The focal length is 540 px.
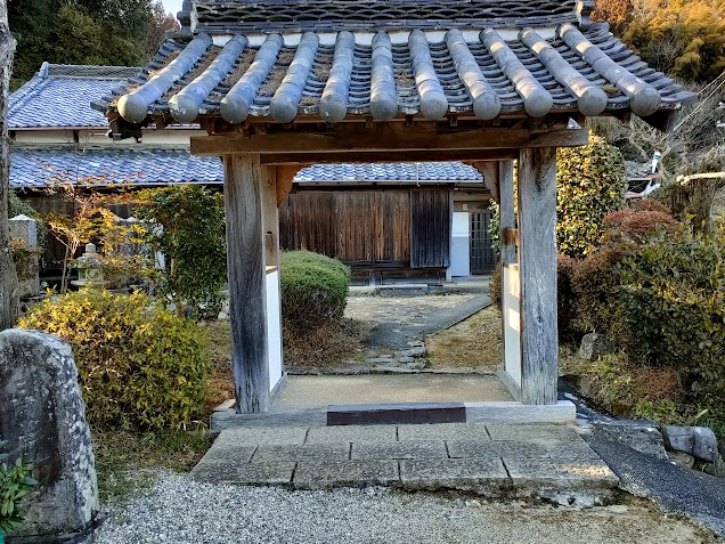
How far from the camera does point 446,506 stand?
367cm

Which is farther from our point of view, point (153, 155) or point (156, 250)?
point (153, 155)

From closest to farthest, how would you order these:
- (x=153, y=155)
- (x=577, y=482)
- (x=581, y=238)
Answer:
(x=577, y=482), (x=581, y=238), (x=153, y=155)

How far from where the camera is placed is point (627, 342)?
6215 mm

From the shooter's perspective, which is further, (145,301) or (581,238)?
(581,238)

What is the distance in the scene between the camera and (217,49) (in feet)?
16.6

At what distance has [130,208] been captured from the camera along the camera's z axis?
41.9 ft

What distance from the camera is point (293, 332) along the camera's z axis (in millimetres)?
8363

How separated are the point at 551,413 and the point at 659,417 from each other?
1259mm

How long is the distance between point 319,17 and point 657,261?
4.22m

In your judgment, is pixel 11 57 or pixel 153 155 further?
pixel 153 155

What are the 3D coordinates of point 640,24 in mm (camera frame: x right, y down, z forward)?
(11914, -10617, 22804)

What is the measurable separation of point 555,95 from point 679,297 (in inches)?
107

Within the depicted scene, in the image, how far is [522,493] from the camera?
12.5ft

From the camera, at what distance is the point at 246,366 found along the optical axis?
4894 millimetres

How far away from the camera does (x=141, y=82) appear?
439 cm

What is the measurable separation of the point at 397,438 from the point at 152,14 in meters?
25.1

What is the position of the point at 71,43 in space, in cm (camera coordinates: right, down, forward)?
(-1136, -891, 2134)

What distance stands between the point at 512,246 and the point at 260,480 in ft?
11.1

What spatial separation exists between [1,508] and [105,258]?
4506mm

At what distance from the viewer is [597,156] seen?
853cm

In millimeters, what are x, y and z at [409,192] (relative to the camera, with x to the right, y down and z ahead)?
(1353, -2277, 15396)

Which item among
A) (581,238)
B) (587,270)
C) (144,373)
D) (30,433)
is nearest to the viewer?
(30,433)
